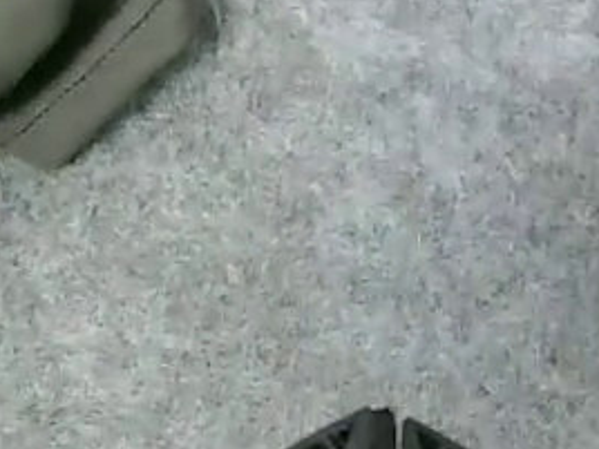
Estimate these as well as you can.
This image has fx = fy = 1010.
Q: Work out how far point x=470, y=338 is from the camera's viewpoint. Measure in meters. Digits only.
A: 0.256
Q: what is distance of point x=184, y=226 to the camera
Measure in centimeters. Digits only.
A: 26.7
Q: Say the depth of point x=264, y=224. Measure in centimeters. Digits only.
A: 26.6
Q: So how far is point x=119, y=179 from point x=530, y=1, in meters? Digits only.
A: 0.119
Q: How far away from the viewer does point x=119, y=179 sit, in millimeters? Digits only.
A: 271
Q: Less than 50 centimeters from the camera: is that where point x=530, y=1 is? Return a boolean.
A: true
